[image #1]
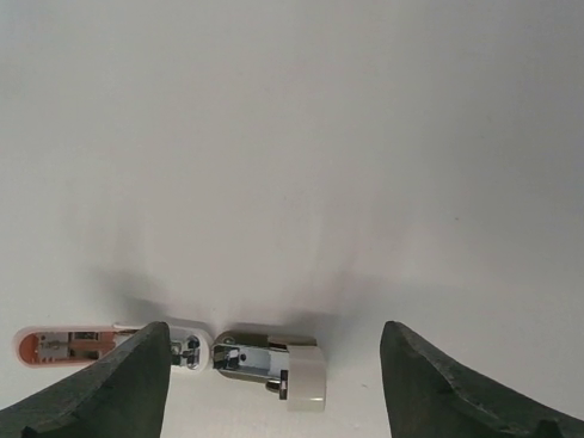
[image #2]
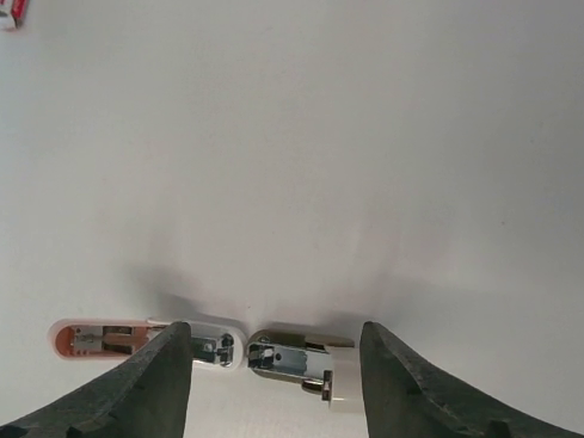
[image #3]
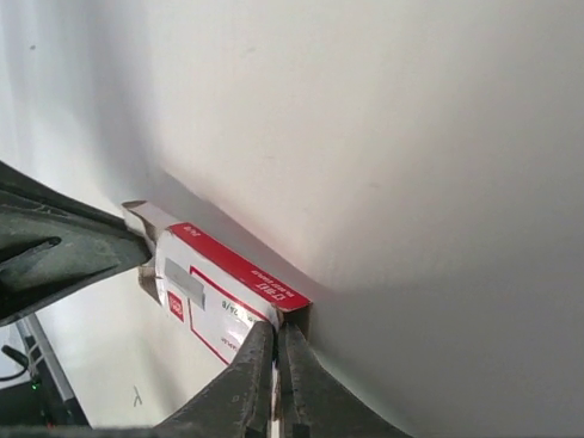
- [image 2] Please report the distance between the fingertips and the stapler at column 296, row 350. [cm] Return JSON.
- {"result_cm": 12.3}
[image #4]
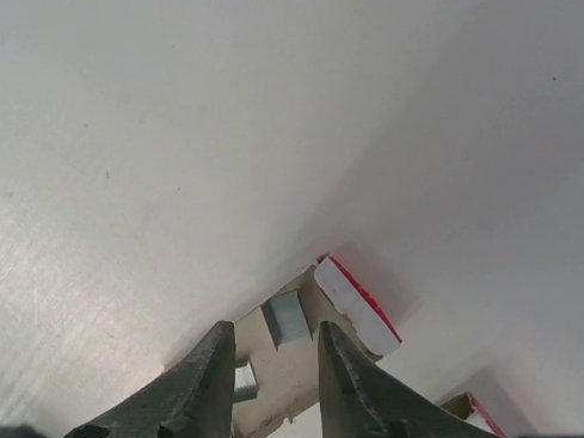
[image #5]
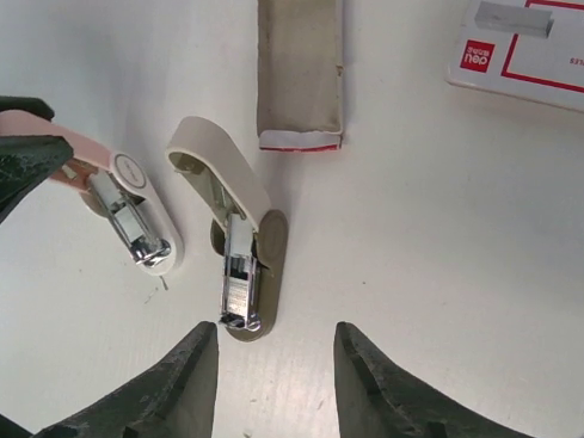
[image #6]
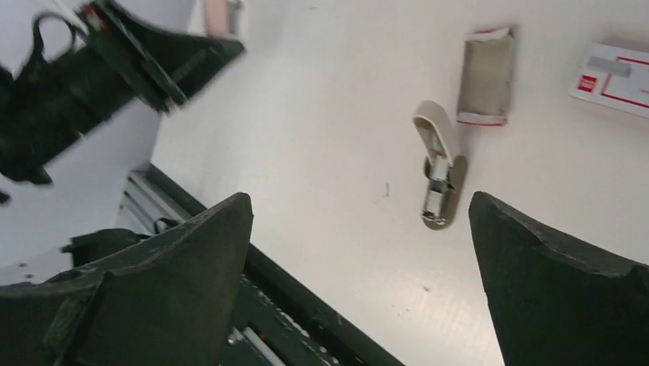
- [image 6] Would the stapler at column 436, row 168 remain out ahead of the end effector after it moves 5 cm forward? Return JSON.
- {"result": true}
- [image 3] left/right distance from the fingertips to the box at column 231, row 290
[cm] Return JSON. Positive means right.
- {"right_cm": -1.3}
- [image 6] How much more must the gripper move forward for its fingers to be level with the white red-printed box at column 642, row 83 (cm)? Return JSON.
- {"result_cm": 10.3}
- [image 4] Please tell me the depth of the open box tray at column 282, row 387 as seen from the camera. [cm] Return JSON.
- {"result_cm": 17.9}
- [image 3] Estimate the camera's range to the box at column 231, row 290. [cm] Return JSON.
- {"result_cm": 15.7}
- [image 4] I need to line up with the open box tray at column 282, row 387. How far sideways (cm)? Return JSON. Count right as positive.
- {"right_cm": 0.2}
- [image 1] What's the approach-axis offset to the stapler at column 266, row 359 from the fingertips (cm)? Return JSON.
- {"result_cm": 5.5}
